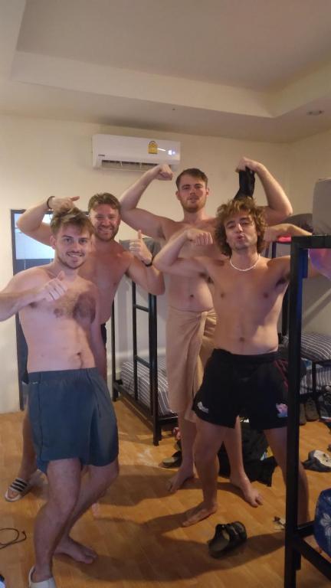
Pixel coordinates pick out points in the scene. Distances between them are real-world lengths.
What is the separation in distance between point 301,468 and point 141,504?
101cm

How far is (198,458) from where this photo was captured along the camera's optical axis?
6.93ft

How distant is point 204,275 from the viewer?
241cm

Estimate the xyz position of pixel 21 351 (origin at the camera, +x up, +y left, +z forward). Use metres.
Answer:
(-0.50, 1.27, 3.79)

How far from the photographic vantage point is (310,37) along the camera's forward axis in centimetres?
276

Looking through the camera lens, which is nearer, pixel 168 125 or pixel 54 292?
pixel 54 292

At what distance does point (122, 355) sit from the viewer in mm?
4207

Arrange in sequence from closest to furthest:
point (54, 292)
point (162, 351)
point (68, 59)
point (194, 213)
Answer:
1. point (54, 292)
2. point (194, 213)
3. point (68, 59)
4. point (162, 351)

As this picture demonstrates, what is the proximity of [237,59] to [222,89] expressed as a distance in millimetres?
481

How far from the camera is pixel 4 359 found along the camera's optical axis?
374 cm

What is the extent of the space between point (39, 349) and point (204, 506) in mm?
1252

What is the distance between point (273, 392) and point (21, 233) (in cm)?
272

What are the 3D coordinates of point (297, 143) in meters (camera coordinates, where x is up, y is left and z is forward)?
(1.60, -1.40, 4.55)

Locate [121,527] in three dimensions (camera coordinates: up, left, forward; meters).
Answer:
(-1.20, 0.23, 2.20)

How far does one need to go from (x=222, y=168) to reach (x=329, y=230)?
314cm

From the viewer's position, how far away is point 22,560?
1942 millimetres

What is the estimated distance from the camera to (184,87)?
336 centimetres

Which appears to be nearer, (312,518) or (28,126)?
(312,518)

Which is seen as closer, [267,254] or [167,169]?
[167,169]

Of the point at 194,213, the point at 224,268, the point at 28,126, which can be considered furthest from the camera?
the point at 28,126

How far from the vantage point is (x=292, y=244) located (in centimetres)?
154

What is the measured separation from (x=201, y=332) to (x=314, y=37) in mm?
2036

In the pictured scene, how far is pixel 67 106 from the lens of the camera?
11.1ft
